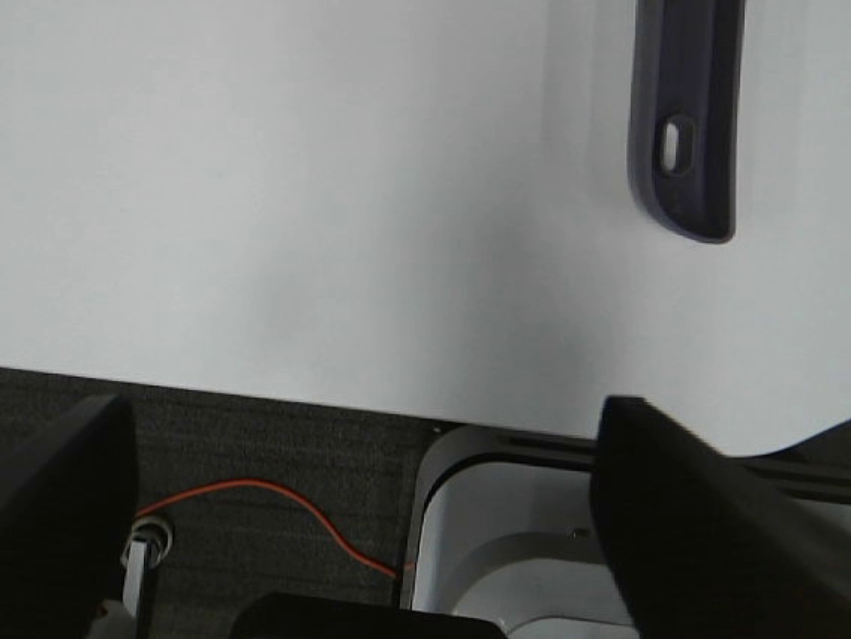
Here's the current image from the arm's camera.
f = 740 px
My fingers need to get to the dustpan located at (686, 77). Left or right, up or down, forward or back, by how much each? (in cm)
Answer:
12 centimetres right, 4 centimetres up and 17 centimetres forward
